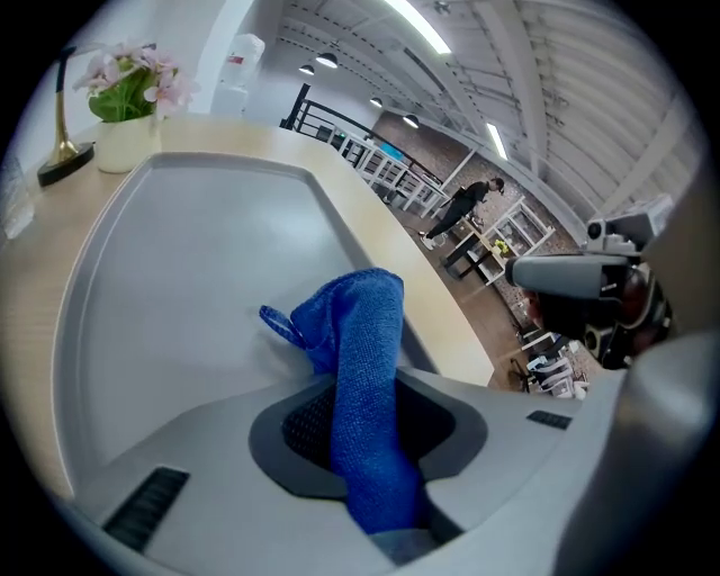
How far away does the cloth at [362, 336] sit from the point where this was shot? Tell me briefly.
Estimated at 0.3ft.
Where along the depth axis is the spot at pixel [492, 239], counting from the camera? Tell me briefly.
11.9ft or so.
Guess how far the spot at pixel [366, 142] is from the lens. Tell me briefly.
Approximately 7.3ft.
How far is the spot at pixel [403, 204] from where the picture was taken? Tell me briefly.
Its depth is about 11.0ft.
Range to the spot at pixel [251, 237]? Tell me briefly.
The camera is 0.5ft from the spot at pixel [251, 237].
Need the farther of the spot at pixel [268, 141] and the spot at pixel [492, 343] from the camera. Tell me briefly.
Farther: the spot at pixel [492, 343]
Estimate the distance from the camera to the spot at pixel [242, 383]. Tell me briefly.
Close to 0.3ft.
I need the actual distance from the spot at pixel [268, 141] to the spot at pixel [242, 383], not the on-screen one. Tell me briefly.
About 1.8ft apart.
